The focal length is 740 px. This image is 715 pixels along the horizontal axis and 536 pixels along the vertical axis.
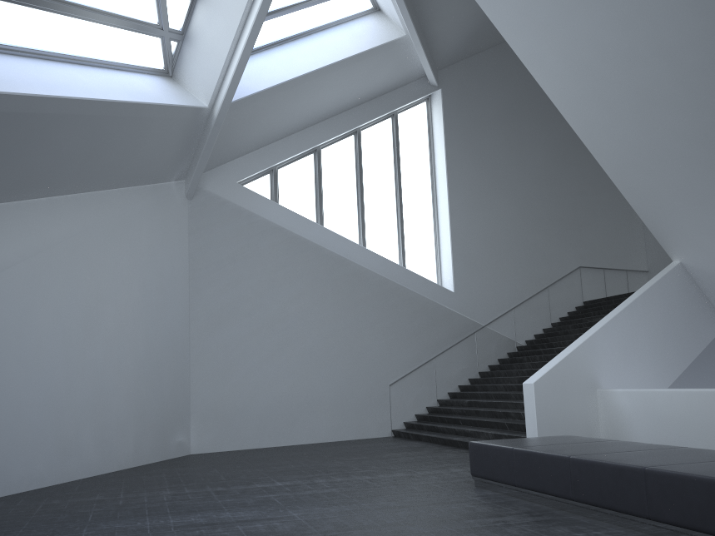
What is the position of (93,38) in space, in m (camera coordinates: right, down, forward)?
(-4.33, -3.76, 12.03)

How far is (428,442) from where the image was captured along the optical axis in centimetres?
1635

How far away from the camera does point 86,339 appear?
12.4 m

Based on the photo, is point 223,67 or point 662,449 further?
point 223,67

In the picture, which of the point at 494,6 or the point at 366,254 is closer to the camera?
the point at 494,6

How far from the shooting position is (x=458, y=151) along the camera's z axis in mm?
21160

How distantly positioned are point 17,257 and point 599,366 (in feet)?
33.0

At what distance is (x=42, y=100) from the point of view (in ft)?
33.2

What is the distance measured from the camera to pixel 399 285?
760 inches

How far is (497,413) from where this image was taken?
15.5 meters

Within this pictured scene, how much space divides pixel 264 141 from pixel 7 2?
802cm

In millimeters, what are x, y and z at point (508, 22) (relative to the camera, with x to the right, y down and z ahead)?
(2611, -4253, 12896)

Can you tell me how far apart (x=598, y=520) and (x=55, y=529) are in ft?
18.0

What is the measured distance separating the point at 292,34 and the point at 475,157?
7060mm

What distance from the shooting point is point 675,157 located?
42.4 ft

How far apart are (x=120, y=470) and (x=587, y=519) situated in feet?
28.7

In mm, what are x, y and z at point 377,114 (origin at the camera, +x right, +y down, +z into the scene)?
(531, -4102, 19760)

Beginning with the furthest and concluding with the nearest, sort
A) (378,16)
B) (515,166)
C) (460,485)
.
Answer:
(515,166) > (378,16) > (460,485)

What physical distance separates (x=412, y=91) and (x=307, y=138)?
152 inches

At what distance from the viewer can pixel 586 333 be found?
13.7 meters

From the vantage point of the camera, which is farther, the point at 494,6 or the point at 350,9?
the point at 350,9

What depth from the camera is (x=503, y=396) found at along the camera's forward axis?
55.0 feet

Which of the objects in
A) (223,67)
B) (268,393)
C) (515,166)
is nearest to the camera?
(223,67)
